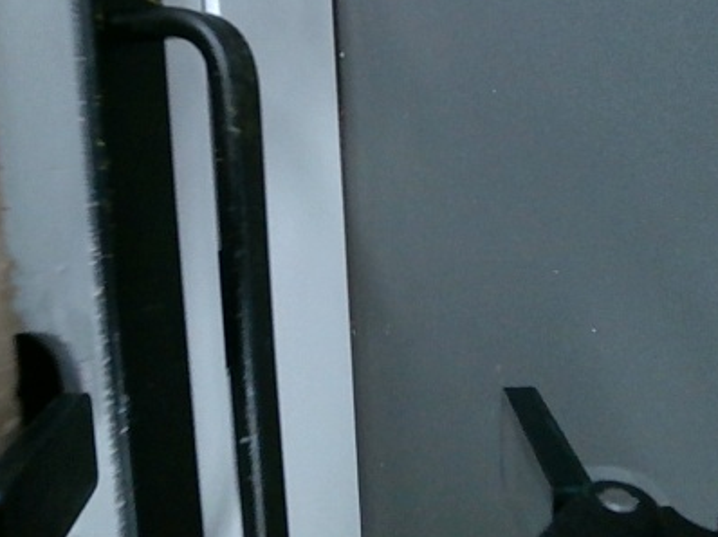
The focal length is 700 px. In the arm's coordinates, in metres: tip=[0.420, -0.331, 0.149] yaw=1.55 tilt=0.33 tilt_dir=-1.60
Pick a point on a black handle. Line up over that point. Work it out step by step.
Black handle: pixel (235, 273)
Where the gripper would land: (438, 278)
Error right in the picture: about -0.017 m
Error up in the picture: about 0.038 m
Picture right, in the arm's axes = (cos(yaw), sin(yaw)) = (cos(1.55), sin(1.55)) = (0.021, 1.000)
Picture up, in the arm's axes = (-sin(yaw), cos(yaw)) = (-1.000, 0.021)
Move = error right * picture right + error up * picture up = -0.017 * (0.021, 1.000) + 0.038 * (-1.000, 0.021) = (-0.038, -0.016) m
Target = tip + move = (0.420, -0.331) + (-0.038, -0.016) = (0.382, -0.347) m
Distance to move = sqrt((-0.038)^2 + (-0.016)^2) = 0.041 m
Already lined up (within 0.02 m)? 0.041 >= 0.02, so no
